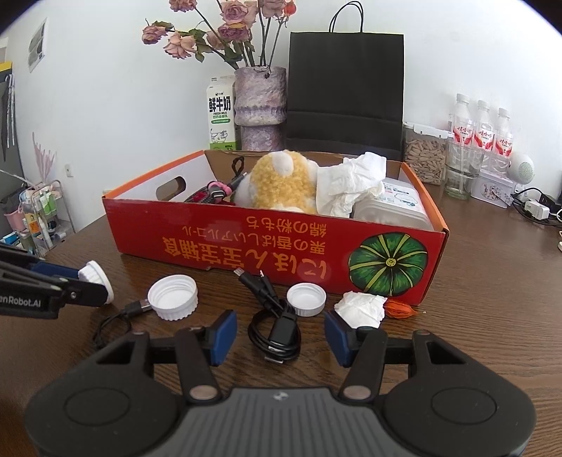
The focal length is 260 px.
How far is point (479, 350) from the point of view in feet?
0.494

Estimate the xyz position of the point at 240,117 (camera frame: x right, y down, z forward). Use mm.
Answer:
(-98, -327, 563)

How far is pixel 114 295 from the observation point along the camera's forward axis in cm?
21.3

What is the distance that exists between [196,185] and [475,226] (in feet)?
1.478

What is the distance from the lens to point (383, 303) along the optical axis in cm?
17.4

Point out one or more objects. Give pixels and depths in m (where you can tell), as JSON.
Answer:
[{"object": "crumpled tissue", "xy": [362, 308], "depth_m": 0.169}, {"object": "milk carton", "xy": [220, 118], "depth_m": 0.601}, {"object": "plush toy", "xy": [281, 185], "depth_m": 0.211}, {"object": "black paper bag", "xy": [346, 91], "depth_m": 0.463}, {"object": "orange scrap", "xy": [400, 309], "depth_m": 0.182}, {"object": "coiled black cable", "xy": [278, 330]}]

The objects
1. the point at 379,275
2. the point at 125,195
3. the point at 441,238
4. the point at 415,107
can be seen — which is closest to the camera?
the point at 441,238

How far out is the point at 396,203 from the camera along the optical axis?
7.51 inches

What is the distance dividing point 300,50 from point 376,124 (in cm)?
23.9

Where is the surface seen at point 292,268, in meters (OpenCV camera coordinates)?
(0.008, 0.011, 0.208)

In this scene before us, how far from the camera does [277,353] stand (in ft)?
0.507

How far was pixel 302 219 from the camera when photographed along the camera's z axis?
7.08 inches

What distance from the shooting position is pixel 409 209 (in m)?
0.185

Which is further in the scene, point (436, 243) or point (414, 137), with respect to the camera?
point (414, 137)

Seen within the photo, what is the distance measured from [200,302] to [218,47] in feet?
2.026

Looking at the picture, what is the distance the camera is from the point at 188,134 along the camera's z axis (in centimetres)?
76.0

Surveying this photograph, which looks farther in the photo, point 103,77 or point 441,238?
point 103,77

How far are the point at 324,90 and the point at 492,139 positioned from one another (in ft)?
1.390
